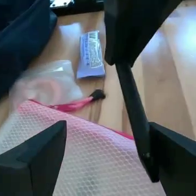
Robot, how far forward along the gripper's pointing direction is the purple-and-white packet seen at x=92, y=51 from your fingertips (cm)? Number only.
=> 20
